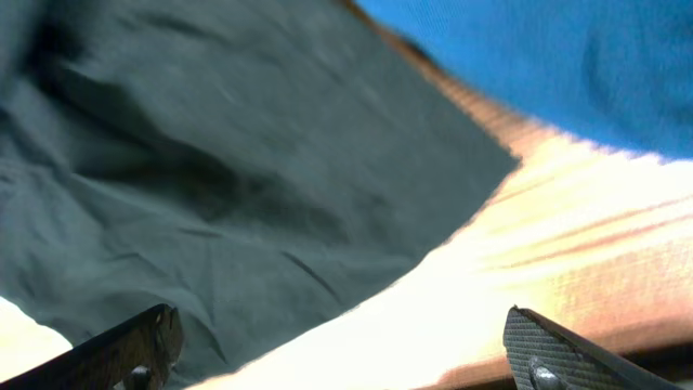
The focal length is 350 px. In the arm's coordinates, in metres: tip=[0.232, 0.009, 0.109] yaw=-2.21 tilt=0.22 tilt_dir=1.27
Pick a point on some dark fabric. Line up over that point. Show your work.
Dark fabric: pixel (244, 168)
Spot straight below the gripper: (390, 153)
Gap right in the image ≈ -0.093 m
Gap up in the image ≈ -0.019 m
Image right, in the arm's axes = (cos(yaw), sin(yaw)) = (cos(-2.21), sin(-2.21)) = (-0.597, -0.803)
Image up, in the arm's axes = (-sin(yaw), cos(yaw)) = (0.803, -0.597)
Move = gap right * image right + gap up * image up = -0.093 * (-0.597, -0.803) + (-0.019) * (0.803, -0.597) = (0.040, 0.086) m
Target = tip + move = (0.232, 0.009) + (0.040, 0.086) = (0.272, 0.095) m
Distance to move = sqrt(0.040^2 + 0.086^2) = 0.095 m
Lined up before the move (within 0.02 m)? 0.095 >= 0.02, so no
